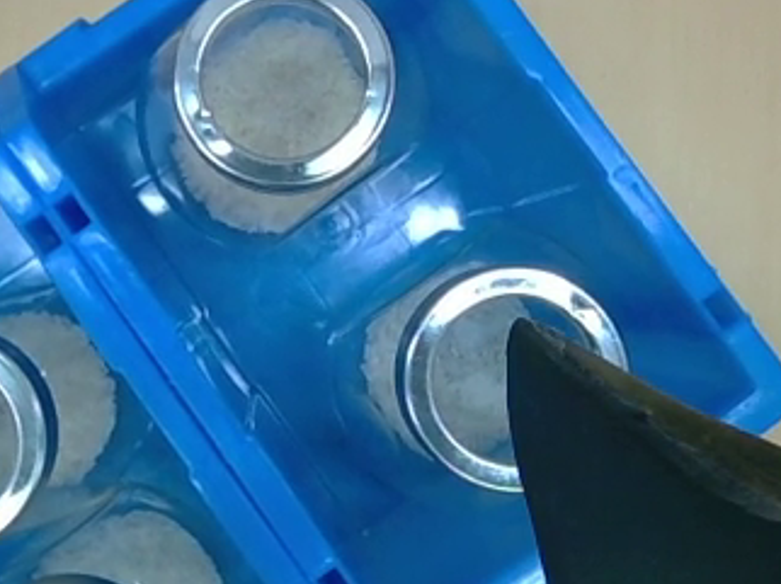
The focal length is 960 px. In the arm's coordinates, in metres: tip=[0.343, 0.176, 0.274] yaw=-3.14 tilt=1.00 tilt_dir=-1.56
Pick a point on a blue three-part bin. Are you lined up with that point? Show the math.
Blue three-part bin: pixel (236, 306)
Going straight down, the gripper lands at: (254, 348)
Gap right in the picture ≈ -0.007 m
Gap up in the picture ≈ 0.017 m
Picture right, in the arm's axes = (cos(yaw), sin(yaw)) = (cos(-3.14), sin(-3.14)) = (-1.000, -0.002)
Picture up, in the arm's axes = (-sin(yaw), cos(yaw)) = (0.002, -1.000)
Move = gap right × picture right + gap up × picture up = -0.007 × (-1.000, -0.002) + 0.017 × (0.002, -1.000) = (0.007, -0.017) m
Goal = tip + move = (0.343, 0.176) + (0.007, -0.017) = (0.350, 0.159) m
Length of the move = √(0.007² + (-0.017)²) = 0.018 m
Lined up (within 0.02 m)? 0.018 < 0.02, so yes
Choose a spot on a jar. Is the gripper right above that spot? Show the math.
Jar: pixel (272, 88)
Going straight down, the gripper lands at: (254, 348)
Gap right in the picture ≈ 0.008 m
Gap up in the picture ≈ 0.079 m
Picture right, in the arm's axes = (cos(yaw), sin(yaw)) = (cos(-3.14), sin(-3.14)) = (-1.000, -0.002)
Picture up, in the arm's axes = (-sin(yaw), cos(yaw)) = (0.002, -1.000)
Move = gap right × picture right + gap up × picture up = 0.008 × (-1.000, -0.002) + 0.079 × (0.002, -1.000) = (-0.008, -0.079) m
Goal = tip + move = (0.343, 0.176) + (-0.008, -0.079) = (0.335, 0.097) m
Length of the move = √((-0.008)² + (-0.079)²) = 0.079 m
Lined up (within 0.02 m)? 0.079 ≥ 0.02, so no
